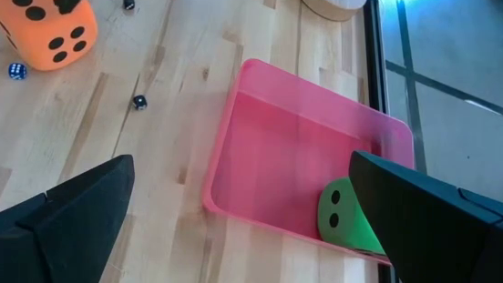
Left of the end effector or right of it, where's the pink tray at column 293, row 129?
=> right
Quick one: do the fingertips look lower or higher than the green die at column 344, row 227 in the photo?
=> higher
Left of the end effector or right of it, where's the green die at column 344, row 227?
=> right
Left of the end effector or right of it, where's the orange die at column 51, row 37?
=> left
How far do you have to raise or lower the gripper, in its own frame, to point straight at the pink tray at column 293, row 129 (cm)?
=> 10.7 cm down
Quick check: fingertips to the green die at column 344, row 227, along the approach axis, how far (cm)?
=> 17.2 cm
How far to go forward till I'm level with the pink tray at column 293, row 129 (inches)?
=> 11.7 in
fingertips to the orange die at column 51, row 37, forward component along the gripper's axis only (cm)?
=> 21.3 cm
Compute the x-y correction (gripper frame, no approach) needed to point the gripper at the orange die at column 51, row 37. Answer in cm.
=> 18.2 cm left / 2.8 cm up
